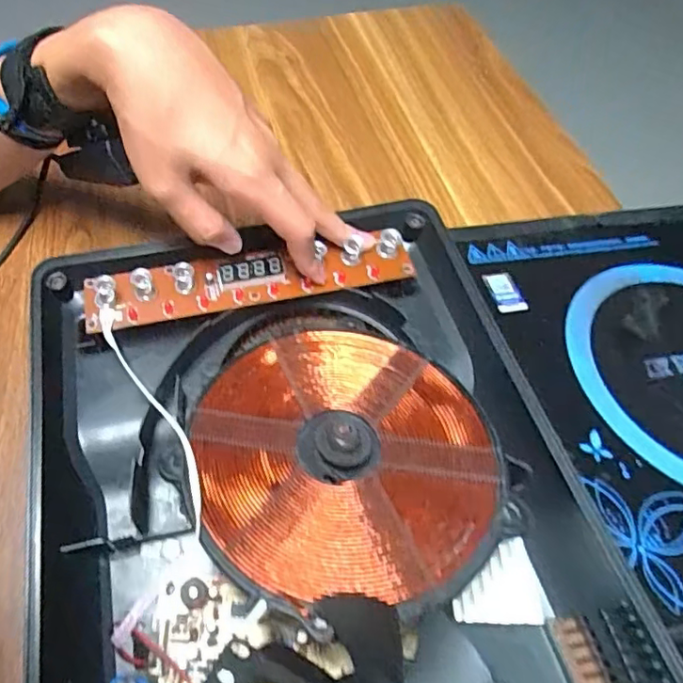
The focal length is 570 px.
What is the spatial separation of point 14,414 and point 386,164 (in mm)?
359

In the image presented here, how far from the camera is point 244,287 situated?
348 millimetres

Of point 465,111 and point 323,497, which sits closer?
point 323,497

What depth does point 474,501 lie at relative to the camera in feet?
0.940

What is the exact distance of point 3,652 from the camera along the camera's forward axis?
0.281 metres

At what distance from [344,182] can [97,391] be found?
27.1 cm

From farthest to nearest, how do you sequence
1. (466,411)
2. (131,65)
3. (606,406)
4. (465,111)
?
(465,111) → (606,406) → (466,411) → (131,65)

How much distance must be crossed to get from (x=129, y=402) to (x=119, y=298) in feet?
0.210

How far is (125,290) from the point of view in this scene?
0.338 meters

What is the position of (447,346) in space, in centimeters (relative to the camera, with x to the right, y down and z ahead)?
(6.5, 0.1, 37.8)

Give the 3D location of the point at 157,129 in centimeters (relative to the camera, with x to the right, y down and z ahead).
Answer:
(-9.5, -11.0, 27.1)

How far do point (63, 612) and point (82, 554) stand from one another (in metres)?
0.027

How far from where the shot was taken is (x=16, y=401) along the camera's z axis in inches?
13.65

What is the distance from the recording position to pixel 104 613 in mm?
284

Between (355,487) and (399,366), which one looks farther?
(399,366)

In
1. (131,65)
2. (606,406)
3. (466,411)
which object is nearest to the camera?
(131,65)

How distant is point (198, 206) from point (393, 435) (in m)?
0.162

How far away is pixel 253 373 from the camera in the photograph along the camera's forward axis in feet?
1.065

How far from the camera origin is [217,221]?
0.315 meters

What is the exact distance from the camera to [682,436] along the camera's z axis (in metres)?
0.383

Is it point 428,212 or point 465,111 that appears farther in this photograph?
point 465,111

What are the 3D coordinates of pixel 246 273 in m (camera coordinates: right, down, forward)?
(-0.061, -0.044, 0.351)

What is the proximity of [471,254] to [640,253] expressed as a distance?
0.134 m
